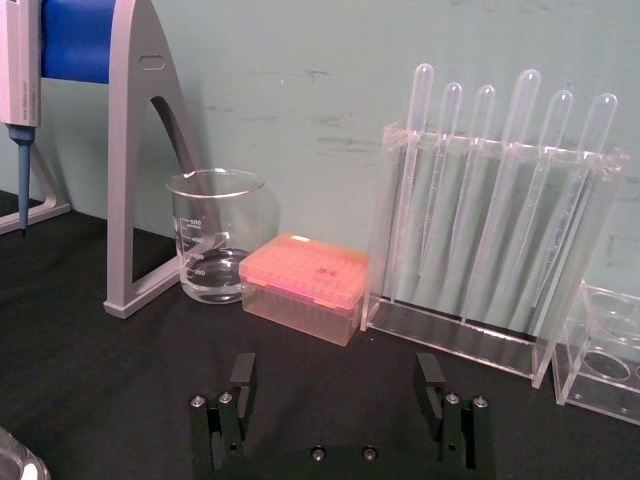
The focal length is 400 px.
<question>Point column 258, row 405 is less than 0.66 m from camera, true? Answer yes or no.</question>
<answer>yes</answer>
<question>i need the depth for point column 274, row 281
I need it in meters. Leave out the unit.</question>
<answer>0.354</answer>
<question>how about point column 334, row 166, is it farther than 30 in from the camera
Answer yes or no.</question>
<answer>no</answer>
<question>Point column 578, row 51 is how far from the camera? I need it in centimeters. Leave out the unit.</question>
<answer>27.7</answer>
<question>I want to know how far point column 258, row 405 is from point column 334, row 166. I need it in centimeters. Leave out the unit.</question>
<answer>22.9</answer>
